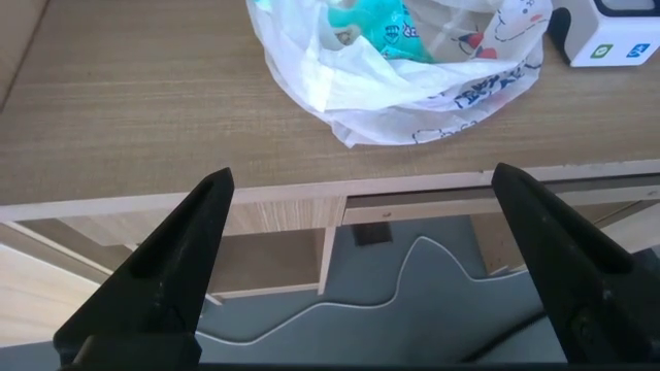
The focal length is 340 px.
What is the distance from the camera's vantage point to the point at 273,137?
30.7 centimetres

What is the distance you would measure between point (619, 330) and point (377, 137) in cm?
23.7

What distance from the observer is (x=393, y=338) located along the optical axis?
885 millimetres

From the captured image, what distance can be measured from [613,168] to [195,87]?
42.3cm

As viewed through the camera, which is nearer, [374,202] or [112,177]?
[112,177]

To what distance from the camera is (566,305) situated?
88mm

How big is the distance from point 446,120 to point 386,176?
79mm

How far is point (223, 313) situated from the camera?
86.5cm

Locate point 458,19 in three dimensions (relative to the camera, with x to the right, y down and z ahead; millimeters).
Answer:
(150, -210, 399)

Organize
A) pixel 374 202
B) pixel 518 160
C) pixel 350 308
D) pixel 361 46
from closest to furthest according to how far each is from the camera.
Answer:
pixel 361 46, pixel 518 160, pixel 374 202, pixel 350 308

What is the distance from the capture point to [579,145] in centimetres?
33.2

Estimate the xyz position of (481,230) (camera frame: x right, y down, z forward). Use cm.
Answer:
(45.3, 11.5, 103.1)

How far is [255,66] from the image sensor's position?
34.7cm

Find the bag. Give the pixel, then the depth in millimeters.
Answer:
(413, 72), 263 millimeters

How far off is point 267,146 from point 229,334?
701 millimetres

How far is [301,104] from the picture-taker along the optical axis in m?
0.309

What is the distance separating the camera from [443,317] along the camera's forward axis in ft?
3.023

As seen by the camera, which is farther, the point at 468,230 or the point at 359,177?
the point at 468,230
